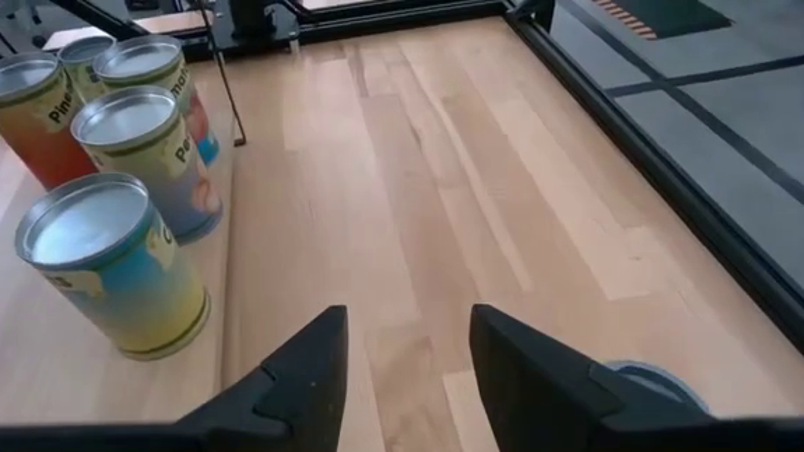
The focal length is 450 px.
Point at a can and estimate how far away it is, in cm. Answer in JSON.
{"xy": [20, 86], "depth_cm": 33.9}
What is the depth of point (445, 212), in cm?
42.0
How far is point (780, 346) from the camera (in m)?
0.313
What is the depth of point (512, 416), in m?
0.081
